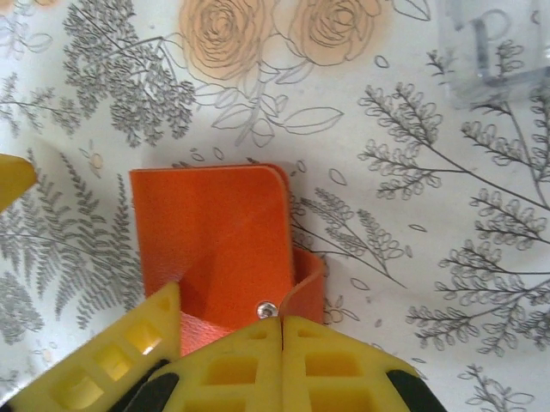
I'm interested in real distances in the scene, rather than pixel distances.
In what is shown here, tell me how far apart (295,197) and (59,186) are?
137 mm

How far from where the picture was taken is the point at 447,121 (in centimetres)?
9.4

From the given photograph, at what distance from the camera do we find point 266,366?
6.5 cm

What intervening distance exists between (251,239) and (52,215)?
14.0 cm

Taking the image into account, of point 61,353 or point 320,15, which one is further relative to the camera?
point 61,353

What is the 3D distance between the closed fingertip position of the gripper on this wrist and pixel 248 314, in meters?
0.025

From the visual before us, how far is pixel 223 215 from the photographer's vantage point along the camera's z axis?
113 millimetres

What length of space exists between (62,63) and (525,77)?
188 mm

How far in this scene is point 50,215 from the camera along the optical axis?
0.187m

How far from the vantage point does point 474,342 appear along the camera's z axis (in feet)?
0.329

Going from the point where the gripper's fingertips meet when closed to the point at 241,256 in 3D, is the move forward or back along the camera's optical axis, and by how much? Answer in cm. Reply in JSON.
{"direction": "forward", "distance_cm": 1.9}

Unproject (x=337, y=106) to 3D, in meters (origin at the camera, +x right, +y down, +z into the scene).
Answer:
(0.019, -0.032, 0.107)

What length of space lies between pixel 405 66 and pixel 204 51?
7.3 cm

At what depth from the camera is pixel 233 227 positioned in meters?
0.112

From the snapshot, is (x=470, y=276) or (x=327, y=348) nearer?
(x=327, y=348)

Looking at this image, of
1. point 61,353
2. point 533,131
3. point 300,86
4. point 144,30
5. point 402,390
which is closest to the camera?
point 402,390

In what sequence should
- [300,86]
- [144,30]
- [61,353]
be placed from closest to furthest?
[300,86]
[144,30]
[61,353]

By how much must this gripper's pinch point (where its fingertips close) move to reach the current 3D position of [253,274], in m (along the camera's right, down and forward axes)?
(-0.009, -0.013, 0.018)

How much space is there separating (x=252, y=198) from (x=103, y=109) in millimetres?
96

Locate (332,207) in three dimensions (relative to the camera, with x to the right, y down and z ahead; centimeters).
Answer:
(1.8, 0.1, 11.3)

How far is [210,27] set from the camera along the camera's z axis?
12.2 cm

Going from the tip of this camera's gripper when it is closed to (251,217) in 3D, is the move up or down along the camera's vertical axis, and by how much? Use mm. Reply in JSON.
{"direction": "up", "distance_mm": 32}

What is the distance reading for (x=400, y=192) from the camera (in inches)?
4.05

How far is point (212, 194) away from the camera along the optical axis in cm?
11.3

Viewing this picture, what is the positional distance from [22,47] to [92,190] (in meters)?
0.085

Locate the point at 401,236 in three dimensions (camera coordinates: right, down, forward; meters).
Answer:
(0.039, 0.010, 0.105)
